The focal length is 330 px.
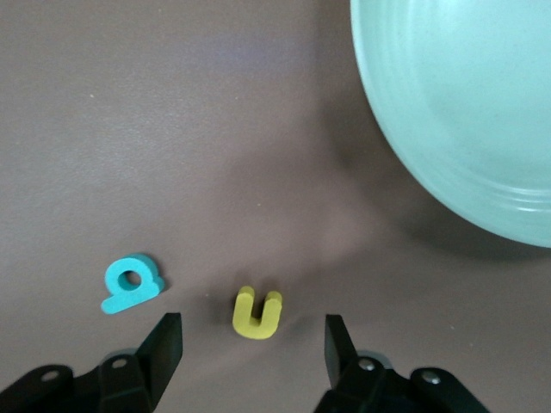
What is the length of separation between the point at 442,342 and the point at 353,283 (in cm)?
5.9

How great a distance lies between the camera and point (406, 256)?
0.166 m

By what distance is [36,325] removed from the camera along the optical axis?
17.8 centimetres

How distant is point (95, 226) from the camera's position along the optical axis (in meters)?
0.167

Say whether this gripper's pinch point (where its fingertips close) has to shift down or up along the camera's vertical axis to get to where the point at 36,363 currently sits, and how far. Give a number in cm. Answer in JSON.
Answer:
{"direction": "down", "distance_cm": 2.6}

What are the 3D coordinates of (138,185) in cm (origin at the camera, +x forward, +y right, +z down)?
(16.2, -6.8, -1.1)

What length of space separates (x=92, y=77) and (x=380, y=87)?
0.424 ft

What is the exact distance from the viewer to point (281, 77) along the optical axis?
0.151 metres

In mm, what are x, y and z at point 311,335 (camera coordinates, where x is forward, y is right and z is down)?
(176, 18, 68)

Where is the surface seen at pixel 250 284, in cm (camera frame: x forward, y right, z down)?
(17.1, -1.4, 3.9)

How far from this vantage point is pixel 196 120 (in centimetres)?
15.6

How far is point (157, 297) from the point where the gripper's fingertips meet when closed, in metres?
0.054

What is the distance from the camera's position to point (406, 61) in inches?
5.58

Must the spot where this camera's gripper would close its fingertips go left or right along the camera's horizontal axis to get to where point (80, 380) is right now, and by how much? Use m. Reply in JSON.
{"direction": "left", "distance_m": 0.055}

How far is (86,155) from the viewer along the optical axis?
0.525 feet

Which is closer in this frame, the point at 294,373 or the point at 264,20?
the point at 264,20

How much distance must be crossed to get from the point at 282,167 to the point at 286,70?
0.044 meters

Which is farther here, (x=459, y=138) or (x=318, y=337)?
(x=318, y=337)

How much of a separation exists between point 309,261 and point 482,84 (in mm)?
113

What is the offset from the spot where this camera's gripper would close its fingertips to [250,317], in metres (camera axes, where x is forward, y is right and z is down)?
(0.007, -0.003, -0.004)

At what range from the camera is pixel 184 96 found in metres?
0.154

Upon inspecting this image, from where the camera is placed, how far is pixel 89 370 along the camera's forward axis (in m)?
0.183

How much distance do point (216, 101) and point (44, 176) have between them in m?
0.093

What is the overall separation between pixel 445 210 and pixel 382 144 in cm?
4.5

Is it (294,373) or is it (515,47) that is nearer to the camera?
(515,47)
